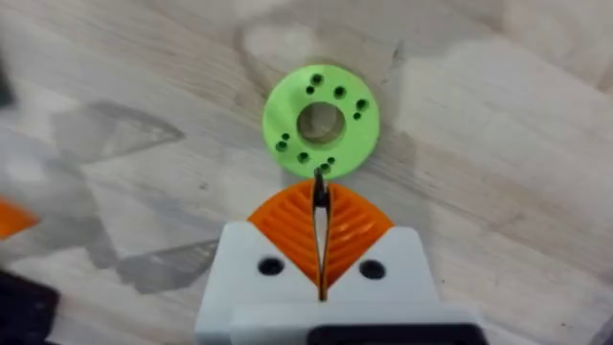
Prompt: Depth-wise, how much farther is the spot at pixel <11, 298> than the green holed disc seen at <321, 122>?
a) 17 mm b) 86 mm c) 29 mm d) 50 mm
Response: d

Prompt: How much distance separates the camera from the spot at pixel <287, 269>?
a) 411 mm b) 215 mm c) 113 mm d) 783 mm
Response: c

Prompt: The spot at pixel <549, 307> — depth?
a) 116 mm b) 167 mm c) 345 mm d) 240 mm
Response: c

